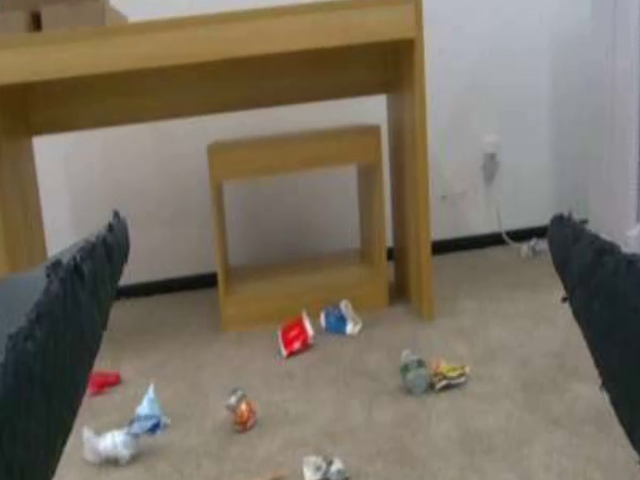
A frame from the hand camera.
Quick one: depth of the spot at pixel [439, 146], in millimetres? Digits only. 2229
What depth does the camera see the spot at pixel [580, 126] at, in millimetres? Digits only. 2299
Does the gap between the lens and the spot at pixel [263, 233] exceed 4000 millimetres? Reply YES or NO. NO
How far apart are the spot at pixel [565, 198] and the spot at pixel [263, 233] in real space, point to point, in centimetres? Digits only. 135.7
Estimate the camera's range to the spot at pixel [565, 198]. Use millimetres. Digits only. 2333
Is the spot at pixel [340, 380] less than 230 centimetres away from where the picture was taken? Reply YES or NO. YES
